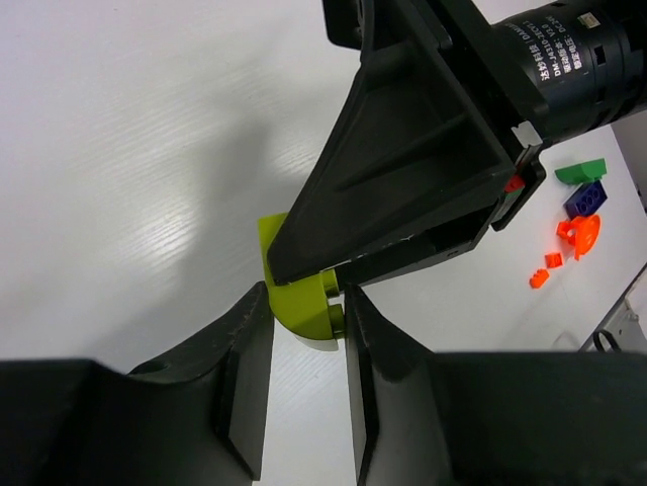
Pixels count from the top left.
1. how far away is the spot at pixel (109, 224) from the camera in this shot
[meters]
0.259 m
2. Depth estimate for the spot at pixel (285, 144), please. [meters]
0.317 m
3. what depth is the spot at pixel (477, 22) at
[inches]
5.5 in
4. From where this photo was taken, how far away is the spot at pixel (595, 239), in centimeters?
46.5 cm
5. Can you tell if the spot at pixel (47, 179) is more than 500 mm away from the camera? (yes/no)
no
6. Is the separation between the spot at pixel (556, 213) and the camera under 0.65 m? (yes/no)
yes
